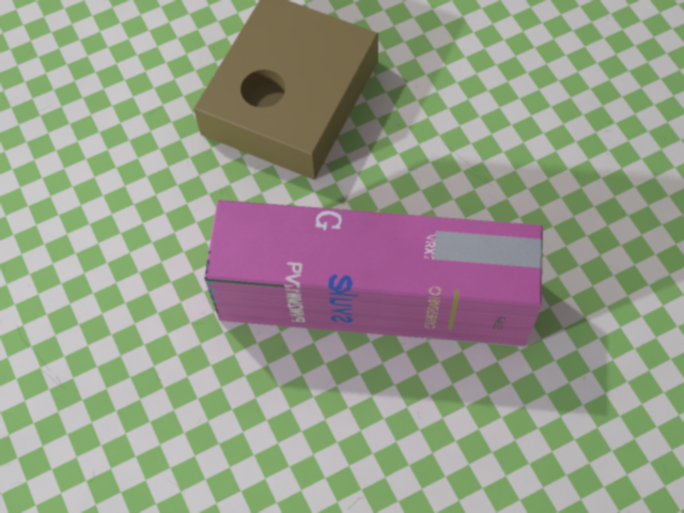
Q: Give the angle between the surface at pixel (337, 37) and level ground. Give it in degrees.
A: 0
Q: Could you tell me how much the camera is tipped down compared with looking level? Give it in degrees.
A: 65
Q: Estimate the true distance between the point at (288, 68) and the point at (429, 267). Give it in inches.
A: 4.5
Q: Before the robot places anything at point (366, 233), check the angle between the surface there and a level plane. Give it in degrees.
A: 0
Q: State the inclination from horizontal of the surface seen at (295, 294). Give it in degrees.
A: 90
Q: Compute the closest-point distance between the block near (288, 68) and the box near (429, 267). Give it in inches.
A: 1.3
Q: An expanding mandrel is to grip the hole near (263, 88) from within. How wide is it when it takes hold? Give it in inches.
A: 0.7
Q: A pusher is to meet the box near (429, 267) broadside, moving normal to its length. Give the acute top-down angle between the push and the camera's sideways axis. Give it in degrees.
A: 82
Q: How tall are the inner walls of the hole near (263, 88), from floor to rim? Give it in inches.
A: 0.4
